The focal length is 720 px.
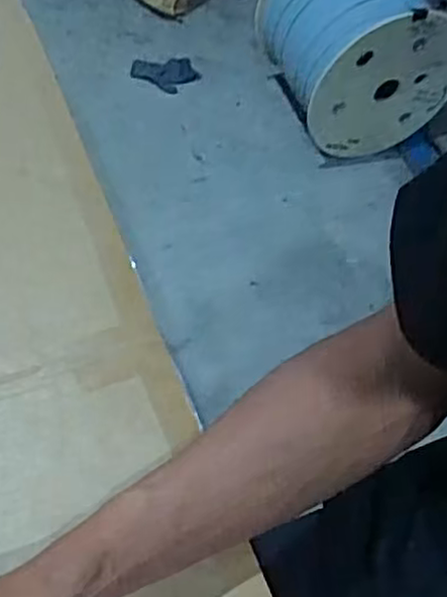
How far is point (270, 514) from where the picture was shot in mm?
411

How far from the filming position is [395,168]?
5.574ft

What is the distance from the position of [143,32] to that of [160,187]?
516 millimetres

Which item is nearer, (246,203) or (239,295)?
(239,295)

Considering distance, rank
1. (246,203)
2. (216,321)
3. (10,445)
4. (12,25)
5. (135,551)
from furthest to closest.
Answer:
(246,203)
(216,321)
(12,25)
(10,445)
(135,551)

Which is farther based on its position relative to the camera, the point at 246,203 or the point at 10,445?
the point at 246,203

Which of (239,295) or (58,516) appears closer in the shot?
(58,516)

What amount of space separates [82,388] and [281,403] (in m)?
0.15

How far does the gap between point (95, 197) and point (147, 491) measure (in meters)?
0.28

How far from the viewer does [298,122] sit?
69.60 inches

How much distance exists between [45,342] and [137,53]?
1.44 meters

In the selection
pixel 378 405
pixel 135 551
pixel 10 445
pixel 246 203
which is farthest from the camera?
pixel 246 203

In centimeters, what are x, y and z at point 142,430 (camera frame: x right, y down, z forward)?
(-5.5, 8.9, 47.7)

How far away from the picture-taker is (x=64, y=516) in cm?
43.7

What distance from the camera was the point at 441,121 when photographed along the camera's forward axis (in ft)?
5.54

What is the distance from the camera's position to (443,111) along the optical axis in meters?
1.68

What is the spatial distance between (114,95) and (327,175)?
0.53 meters

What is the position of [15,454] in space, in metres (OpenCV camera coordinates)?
(-0.139, 0.104, 0.462)

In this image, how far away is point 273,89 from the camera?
71.10 inches

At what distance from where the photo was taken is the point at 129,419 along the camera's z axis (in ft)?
1.58

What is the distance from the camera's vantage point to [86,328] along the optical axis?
0.52 m

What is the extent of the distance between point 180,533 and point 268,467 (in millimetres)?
63

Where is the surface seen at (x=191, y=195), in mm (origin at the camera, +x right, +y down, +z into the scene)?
(-70, -217, 1556)
